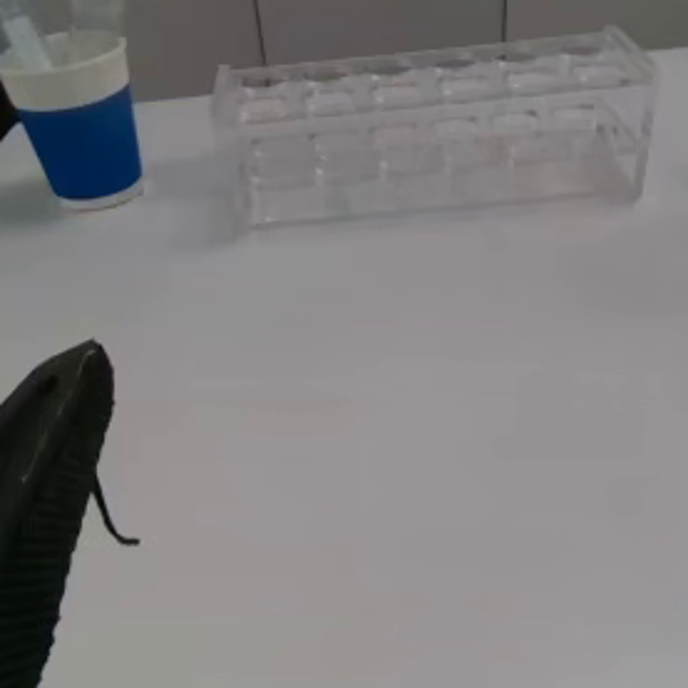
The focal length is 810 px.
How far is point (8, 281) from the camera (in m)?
0.453
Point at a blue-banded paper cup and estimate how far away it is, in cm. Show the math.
Location: (70, 98)
Edges: (61, 64), (79, 207)
Size in pixels = √((79 − 61)² + (207 − 64)²) = 144 px
Actual size ≈ 8.7 cm
Depth = focal length × actual size / size in pixels = 810 × 8.7 / 144 = 48.9 cm
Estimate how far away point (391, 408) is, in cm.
34.0
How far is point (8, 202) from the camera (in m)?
0.532
